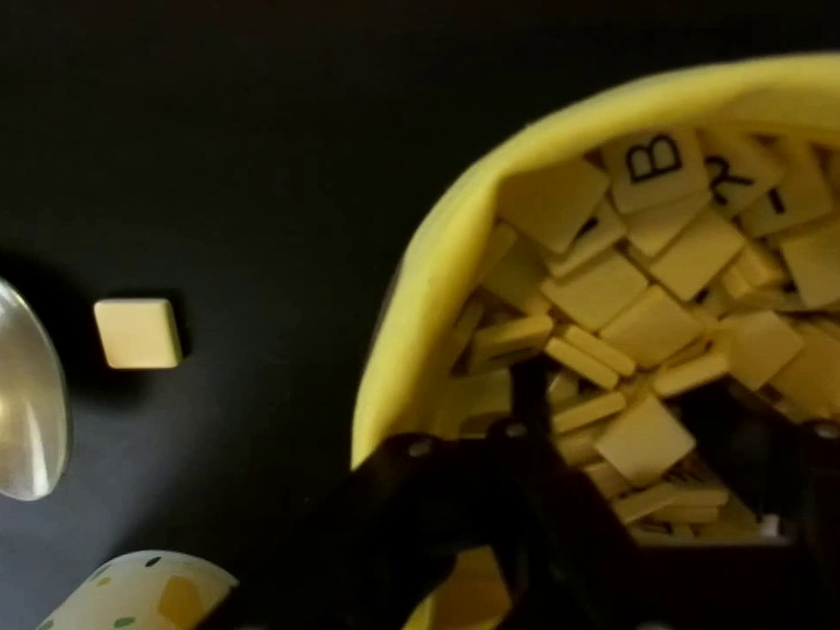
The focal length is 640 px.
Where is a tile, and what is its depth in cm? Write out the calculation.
Position in the image: (136, 322)
Edges: (99, 335), (177, 332)
Size in pixels = √((177 - 99)² + (335 - 332)²) = 78 px
True size ≈ 2.0 cm
Distance = focal length · true size / size in pixels = 640 · 2.0 / 78 = 16.4 cm
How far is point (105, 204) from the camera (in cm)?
15.9
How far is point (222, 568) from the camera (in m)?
0.201
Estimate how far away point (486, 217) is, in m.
0.121
